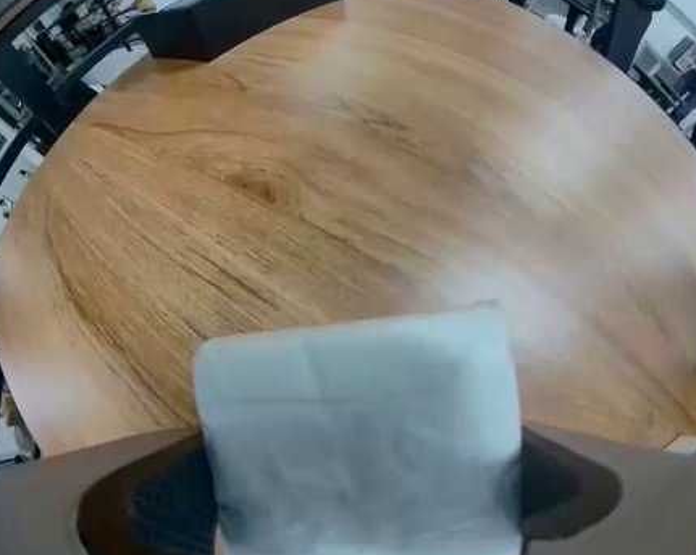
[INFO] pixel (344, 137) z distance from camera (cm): 16
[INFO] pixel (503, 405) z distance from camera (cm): 6
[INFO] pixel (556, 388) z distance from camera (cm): 10
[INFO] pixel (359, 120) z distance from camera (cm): 16
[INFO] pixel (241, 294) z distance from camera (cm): 13
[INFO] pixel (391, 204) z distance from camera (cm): 14
